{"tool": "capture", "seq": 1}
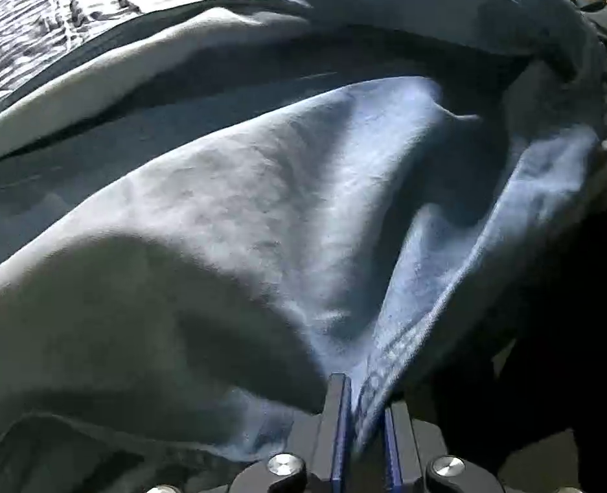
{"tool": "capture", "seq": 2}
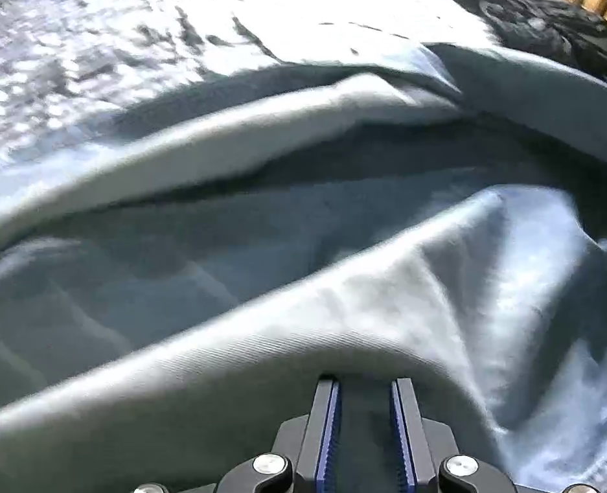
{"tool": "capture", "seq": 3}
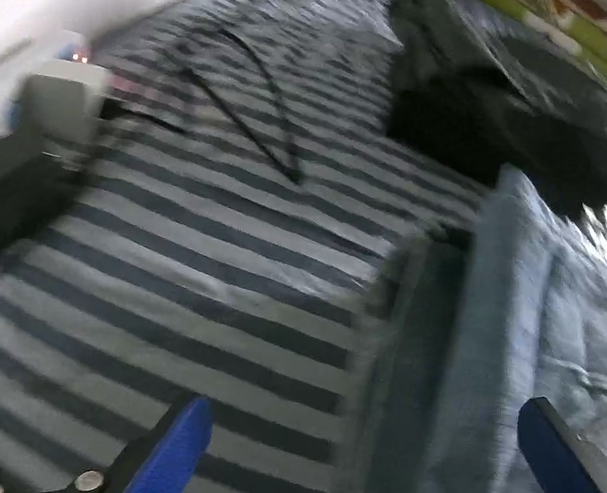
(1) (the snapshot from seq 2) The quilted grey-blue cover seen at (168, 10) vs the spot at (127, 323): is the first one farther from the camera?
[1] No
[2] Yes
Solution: [2]
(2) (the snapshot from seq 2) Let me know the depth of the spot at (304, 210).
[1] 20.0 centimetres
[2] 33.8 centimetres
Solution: [1]
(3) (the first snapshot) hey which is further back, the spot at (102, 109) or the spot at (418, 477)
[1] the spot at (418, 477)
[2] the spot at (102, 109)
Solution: [2]
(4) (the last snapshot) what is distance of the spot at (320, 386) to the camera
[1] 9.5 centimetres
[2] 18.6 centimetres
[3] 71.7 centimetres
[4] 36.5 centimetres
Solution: [2]
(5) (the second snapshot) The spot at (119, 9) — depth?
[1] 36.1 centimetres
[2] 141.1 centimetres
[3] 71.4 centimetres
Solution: [1]
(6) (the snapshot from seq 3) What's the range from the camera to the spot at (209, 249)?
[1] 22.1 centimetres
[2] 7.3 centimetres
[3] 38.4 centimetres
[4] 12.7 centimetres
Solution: [1]
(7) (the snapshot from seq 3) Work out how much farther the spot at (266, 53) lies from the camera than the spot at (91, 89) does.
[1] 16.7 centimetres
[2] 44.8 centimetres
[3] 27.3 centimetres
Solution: [1]
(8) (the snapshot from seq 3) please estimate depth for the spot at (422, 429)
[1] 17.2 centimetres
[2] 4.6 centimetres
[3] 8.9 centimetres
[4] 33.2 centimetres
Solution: [1]
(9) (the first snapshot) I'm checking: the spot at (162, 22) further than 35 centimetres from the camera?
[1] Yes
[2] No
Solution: [2]
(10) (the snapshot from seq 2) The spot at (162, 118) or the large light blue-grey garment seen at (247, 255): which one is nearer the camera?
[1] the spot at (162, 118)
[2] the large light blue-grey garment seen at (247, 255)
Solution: [2]
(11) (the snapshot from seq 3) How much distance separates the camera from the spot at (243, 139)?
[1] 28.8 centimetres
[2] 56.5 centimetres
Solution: [1]
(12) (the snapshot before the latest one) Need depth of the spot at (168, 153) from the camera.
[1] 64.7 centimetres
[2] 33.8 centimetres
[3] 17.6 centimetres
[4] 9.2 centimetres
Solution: [3]
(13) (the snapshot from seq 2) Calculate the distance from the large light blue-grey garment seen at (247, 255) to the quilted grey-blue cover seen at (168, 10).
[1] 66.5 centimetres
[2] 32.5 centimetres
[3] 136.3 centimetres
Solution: [2]
